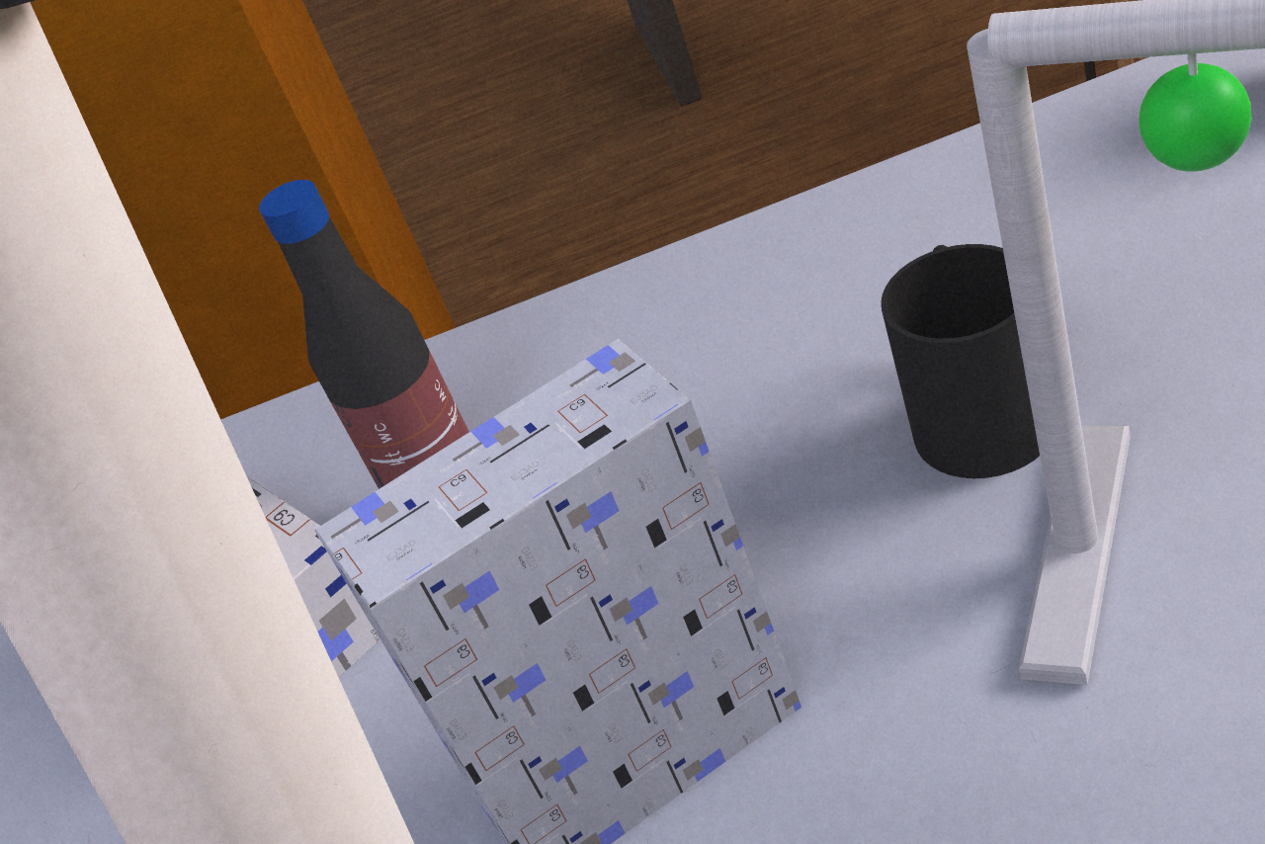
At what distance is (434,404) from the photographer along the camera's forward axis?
0.876 metres

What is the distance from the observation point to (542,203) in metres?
2.832

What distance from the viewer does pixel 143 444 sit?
38.0 cm

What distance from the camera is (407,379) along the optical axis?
0.856 meters

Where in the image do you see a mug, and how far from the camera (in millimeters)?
(966, 374), 803 millimeters

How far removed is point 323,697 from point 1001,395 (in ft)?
1.551

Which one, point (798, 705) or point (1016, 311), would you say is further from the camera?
point (798, 705)

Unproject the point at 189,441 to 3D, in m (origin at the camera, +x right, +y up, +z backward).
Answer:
(-0.107, -0.005, -0.391)

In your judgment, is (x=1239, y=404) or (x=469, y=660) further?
(x=1239, y=404)

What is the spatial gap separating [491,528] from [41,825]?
39.4cm

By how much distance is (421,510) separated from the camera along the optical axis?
64.4 cm

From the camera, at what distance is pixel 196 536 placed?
0.393 meters

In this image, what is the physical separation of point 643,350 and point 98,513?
654 millimetres

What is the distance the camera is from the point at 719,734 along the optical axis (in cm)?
75.3

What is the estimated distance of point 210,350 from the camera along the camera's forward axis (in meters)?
1.801

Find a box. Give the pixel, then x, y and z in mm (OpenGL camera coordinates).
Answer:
(572,604), at (-25, -75, -666)

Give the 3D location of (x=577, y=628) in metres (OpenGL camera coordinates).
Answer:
(-0.023, -0.085, -0.674)

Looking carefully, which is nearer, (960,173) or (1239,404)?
(1239,404)

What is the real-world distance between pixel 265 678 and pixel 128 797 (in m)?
0.047
